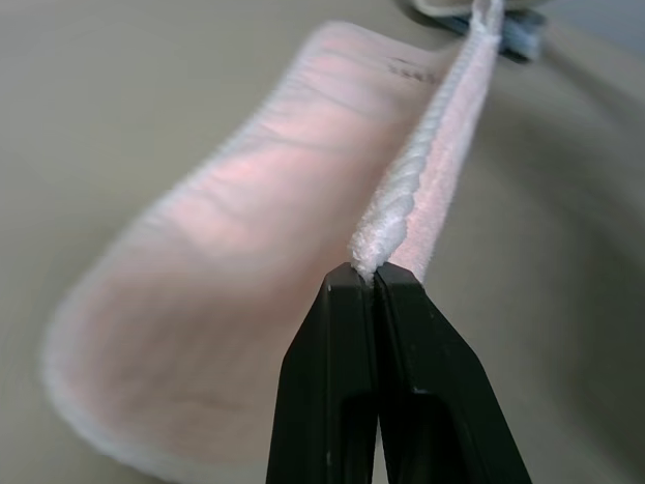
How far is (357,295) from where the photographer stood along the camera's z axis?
0.244 ft

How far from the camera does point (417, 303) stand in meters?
0.073

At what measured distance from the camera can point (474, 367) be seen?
6.3 cm

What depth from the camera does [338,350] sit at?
0.063m

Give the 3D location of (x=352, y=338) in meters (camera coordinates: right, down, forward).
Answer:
(0.005, 0.015, 0.065)

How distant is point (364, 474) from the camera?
6.3cm

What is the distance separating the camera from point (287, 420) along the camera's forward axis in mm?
58

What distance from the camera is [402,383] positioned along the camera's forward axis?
60 millimetres

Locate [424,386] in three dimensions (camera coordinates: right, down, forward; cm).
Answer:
(1.5, 2.1, 5.9)

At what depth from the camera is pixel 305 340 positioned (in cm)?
6.9

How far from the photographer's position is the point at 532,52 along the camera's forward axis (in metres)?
0.418
